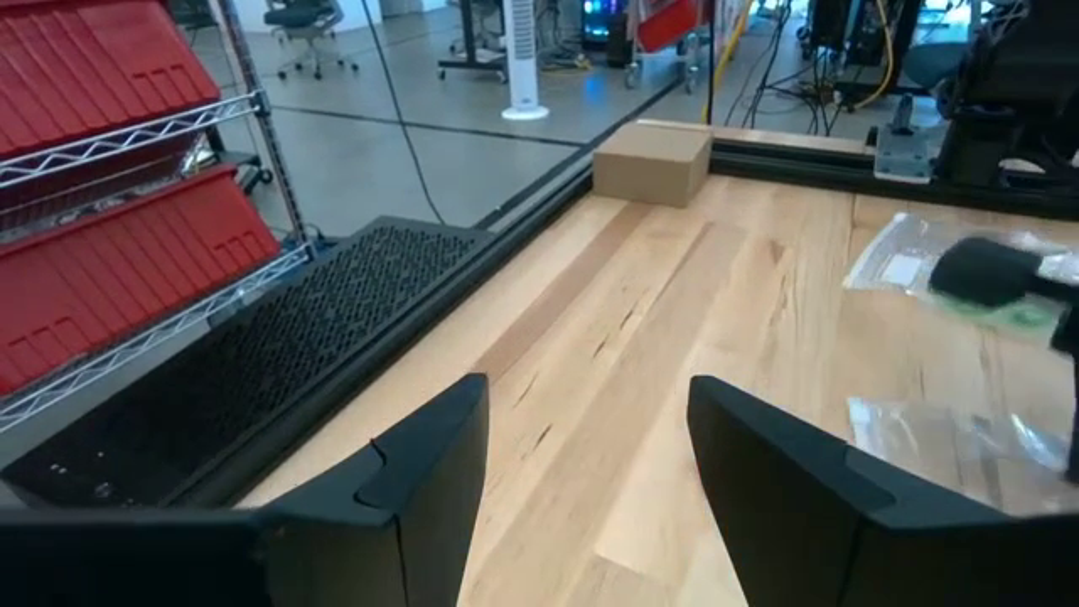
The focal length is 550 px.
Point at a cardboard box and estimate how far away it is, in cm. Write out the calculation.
Position in the image: (649, 162)
Opposite edges: (594, 157), (706, 170)
Apparent size = √((706 − 594)² + (170 − 157)²) = 113 px
Physical size ≈ 12.3 cm
Distance = focal length × physical size ÷ apparent size = 550 × 12.3 ÷ 113 = 59.9 cm
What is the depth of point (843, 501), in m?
0.06
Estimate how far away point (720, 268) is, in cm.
47.3
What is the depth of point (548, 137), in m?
3.09
